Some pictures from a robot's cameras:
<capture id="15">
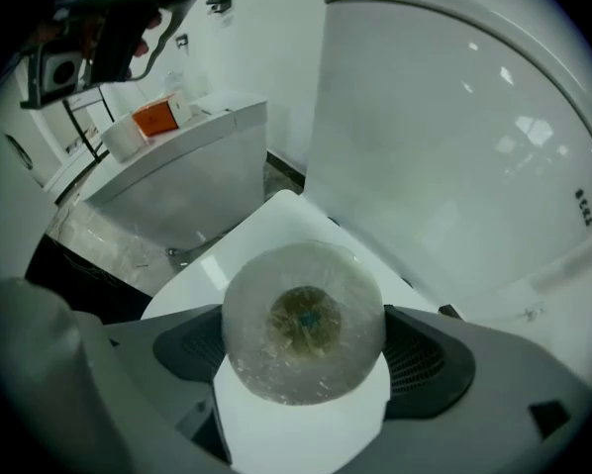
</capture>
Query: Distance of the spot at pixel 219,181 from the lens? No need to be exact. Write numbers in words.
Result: Forty-eight centimetres.
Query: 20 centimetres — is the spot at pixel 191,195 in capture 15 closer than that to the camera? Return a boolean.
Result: False
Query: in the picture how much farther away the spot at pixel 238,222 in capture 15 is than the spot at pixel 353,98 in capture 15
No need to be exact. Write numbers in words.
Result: Sixty-one centimetres.
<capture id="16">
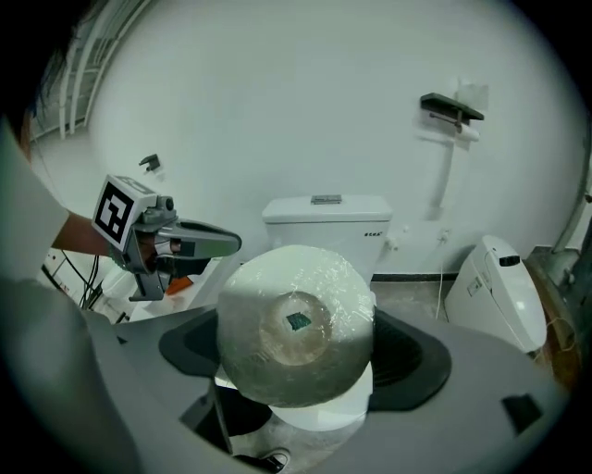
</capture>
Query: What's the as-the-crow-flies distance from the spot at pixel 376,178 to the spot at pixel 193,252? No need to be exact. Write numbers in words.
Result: Sixty-eight centimetres.
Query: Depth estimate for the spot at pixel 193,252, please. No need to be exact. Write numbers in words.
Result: Fourteen centimetres.
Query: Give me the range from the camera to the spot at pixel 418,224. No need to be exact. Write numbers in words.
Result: Sixty-one centimetres.
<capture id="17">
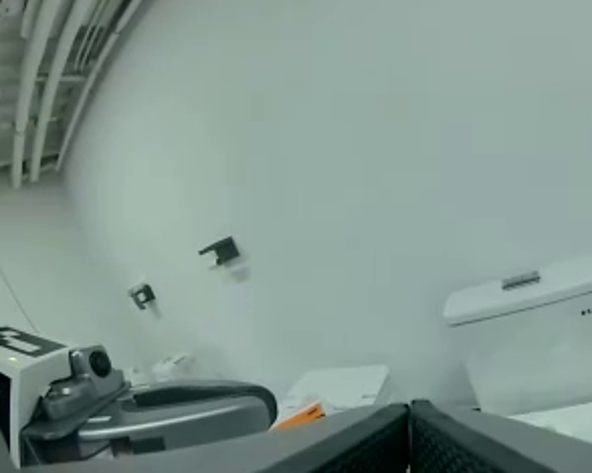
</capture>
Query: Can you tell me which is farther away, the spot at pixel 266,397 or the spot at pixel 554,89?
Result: The spot at pixel 554,89.
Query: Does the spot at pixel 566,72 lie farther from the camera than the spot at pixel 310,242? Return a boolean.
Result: False
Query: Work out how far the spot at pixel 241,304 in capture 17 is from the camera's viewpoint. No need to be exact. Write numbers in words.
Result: One hundred sixty-three centimetres.
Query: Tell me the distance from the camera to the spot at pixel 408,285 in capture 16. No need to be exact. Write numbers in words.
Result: Eighty-six centimetres.
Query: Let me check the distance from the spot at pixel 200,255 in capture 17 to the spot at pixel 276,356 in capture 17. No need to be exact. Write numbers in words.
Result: Sixty-six centimetres.
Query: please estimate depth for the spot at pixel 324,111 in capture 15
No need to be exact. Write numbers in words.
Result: Fifteen centimetres.
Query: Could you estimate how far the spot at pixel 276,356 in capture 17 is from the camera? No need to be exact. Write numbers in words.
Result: One hundred sixty-one centimetres.
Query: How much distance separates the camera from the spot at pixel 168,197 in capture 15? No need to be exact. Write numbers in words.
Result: Thirty-eight centimetres.
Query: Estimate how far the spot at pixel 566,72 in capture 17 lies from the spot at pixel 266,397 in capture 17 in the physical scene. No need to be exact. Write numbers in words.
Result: Ninety-three centimetres.
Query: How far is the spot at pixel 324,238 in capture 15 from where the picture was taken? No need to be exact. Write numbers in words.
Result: Twenty-one centimetres.
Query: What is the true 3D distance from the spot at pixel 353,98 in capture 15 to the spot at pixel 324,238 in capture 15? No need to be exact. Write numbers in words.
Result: Eighteen centimetres.
